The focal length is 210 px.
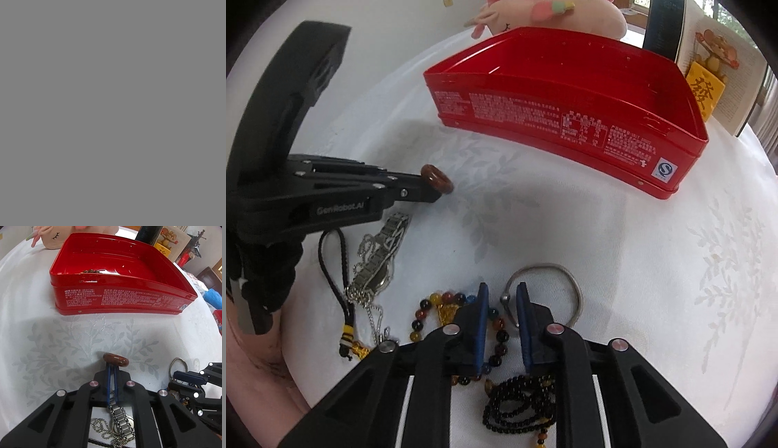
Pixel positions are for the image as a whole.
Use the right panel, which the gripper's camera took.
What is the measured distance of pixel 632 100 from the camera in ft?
0.642

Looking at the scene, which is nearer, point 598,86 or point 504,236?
point 504,236

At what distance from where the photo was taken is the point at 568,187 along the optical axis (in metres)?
0.152

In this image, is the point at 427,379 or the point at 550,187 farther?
the point at 550,187

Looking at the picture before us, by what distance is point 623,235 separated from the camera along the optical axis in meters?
0.130

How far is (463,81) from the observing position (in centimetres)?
14.1

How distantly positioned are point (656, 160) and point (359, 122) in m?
0.422

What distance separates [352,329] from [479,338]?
0.125 meters

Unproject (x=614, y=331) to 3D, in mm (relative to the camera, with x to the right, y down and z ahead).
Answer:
(69, 59, 106)

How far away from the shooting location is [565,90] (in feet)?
0.362

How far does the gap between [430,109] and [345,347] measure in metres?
0.276

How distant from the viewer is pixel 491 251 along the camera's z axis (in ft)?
0.459

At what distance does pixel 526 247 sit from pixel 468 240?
39mm

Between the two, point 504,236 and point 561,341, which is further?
point 504,236

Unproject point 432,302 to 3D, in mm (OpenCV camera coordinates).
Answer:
(-45, 44, 128)

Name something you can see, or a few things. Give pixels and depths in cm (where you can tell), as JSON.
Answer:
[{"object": "silver bangle", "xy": [571, 275]}, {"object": "black bead bracelet", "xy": [520, 403]}, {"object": "coloured bead bracelet", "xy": [426, 309]}, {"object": "tassel", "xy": [349, 315], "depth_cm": 13.1}, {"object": "metal watch", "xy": [385, 251], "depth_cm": 14.6}, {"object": "pink plush toy", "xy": [546, 13]}]

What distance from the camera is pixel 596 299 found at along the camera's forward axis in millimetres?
116

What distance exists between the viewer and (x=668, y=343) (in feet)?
0.306
